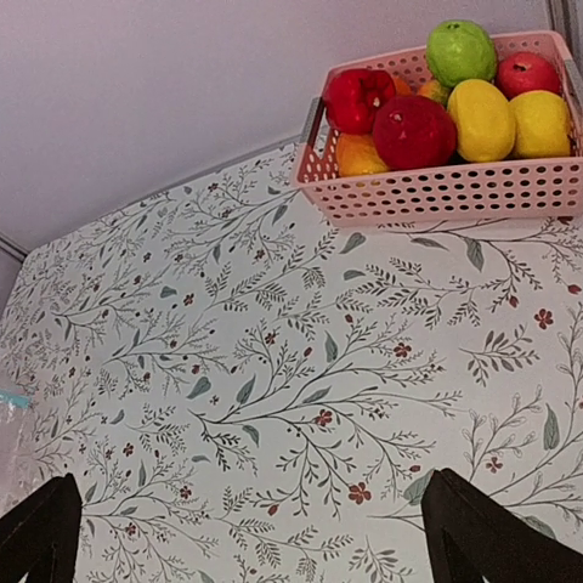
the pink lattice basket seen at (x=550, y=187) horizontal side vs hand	Right
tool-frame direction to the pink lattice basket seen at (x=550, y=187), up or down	Up
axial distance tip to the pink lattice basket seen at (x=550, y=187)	22.0 cm
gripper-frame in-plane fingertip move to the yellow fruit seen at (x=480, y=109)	Right by 19.6 cm, up by 10.1 cm
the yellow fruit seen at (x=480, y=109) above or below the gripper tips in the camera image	Above
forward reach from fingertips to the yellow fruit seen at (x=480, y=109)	25.9 cm
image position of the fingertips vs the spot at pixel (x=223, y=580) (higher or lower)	Higher
